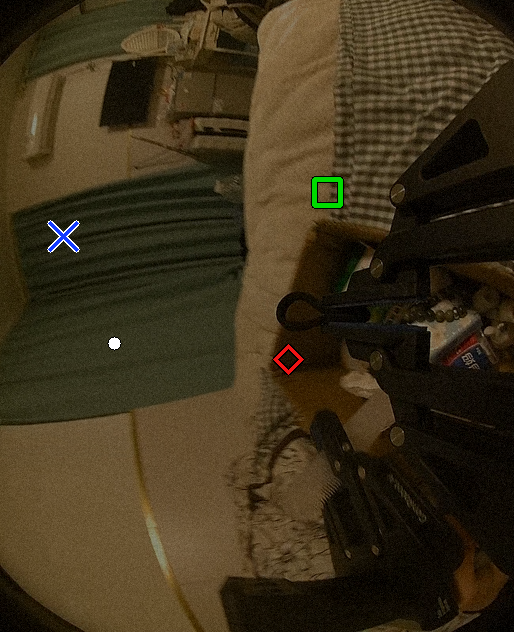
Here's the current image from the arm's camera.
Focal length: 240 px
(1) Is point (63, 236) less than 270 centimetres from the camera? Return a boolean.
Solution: true
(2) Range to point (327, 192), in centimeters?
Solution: 37.5
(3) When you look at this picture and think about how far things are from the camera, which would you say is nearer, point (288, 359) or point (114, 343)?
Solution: point (288, 359)
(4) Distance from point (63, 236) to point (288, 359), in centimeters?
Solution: 238.0
